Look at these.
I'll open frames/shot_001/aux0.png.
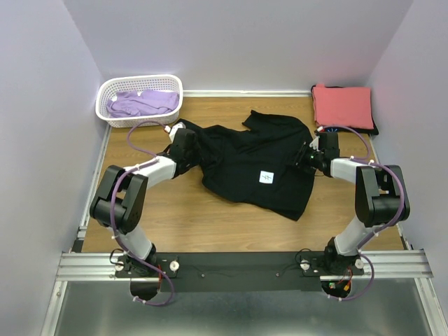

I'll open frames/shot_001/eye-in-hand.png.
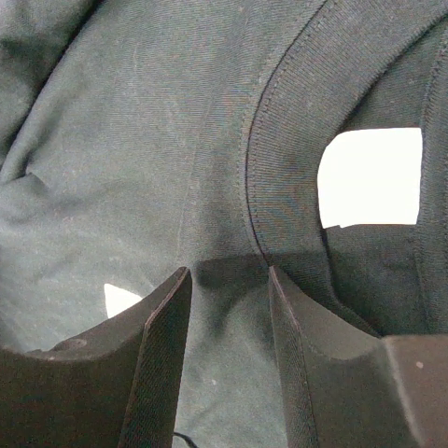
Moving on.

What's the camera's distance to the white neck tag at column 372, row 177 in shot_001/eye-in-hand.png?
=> 11.5 centimeters
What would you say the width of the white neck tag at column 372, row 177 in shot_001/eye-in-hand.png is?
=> 3.1 centimeters
